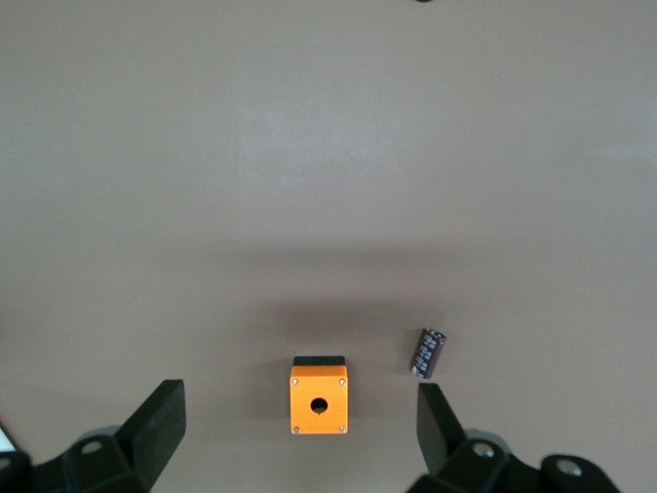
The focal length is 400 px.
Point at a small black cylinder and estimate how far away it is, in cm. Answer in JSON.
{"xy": [430, 352], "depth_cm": 53.1}
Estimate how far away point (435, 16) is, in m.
0.49
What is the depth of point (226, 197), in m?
0.52
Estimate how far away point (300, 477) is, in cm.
58.4
